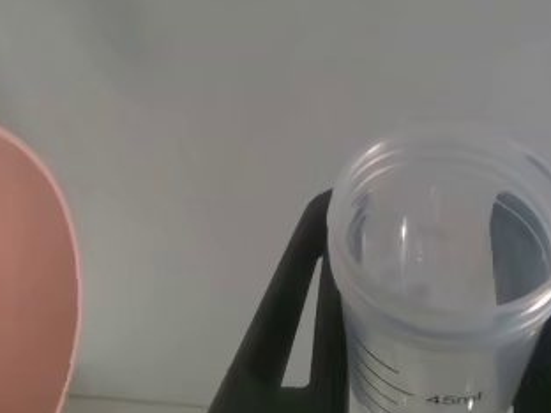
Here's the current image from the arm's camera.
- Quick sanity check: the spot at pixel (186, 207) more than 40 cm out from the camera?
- no
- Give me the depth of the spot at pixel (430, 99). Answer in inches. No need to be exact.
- The camera is 10 in from the spot at pixel (430, 99).
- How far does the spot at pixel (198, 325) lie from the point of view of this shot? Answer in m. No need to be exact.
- Close to 0.36 m.
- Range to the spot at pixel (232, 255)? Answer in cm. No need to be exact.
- Maybe 33 cm.
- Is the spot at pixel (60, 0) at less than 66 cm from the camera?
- yes
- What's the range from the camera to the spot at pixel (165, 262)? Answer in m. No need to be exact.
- Maybe 0.34 m.
